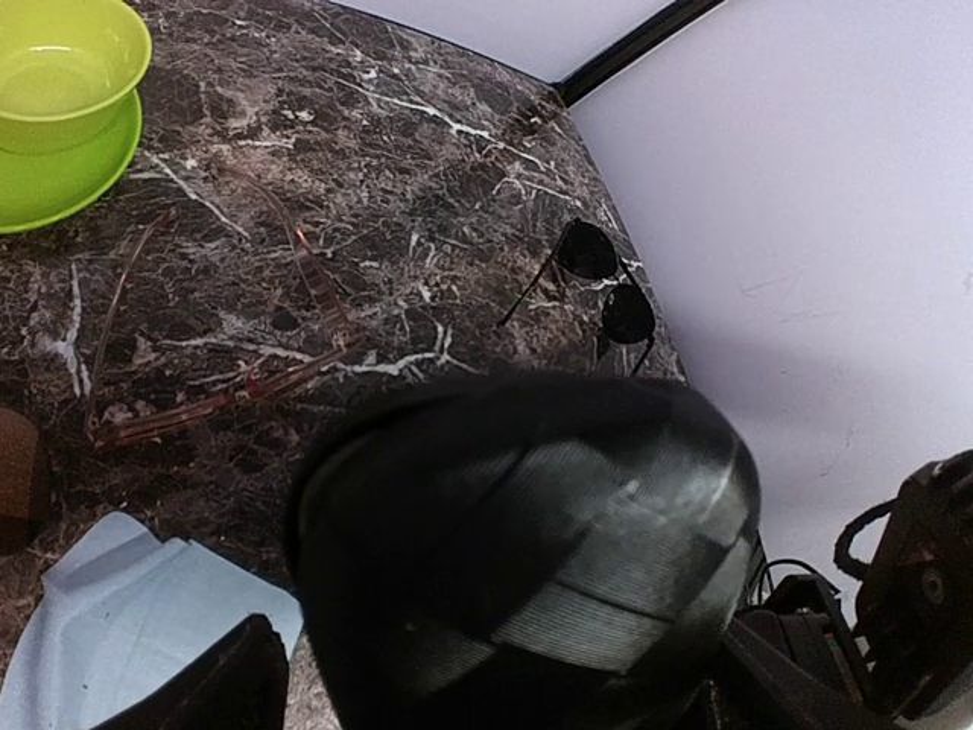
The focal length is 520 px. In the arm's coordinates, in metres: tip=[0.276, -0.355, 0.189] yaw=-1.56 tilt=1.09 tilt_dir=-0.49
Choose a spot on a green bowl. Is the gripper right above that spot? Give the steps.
Green bowl: pixel (76, 57)
Spot straight below the gripper: (486, 643)
Error right in the image ≈ -0.179 m
Error up in the image ≈ 0.266 m
Image right, in the arm's axes = (cos(yaw), sin(yaw)) = (cos(-1.56), sin(-1.56)) = (0.011, -1.000)
Image up, in the arm's axes = (-sin(yaw), cos(yaw)) = (1.000, 0.011)
Move = error right × image right + error up × image up = -0.179 × (0.011, -1.000) + 0.266 × (1.000, 0.011) = (0.264, 0.182) m
Target = tip + move = (0.276, -0.355) + (0.264, 0.182) = (0.540, -0.173) m
Distance to move = √(0.264² + 0.182²) = 0.321 m
Lined up (within 0.02 m)? 0.321 ≥ 0.02, so no
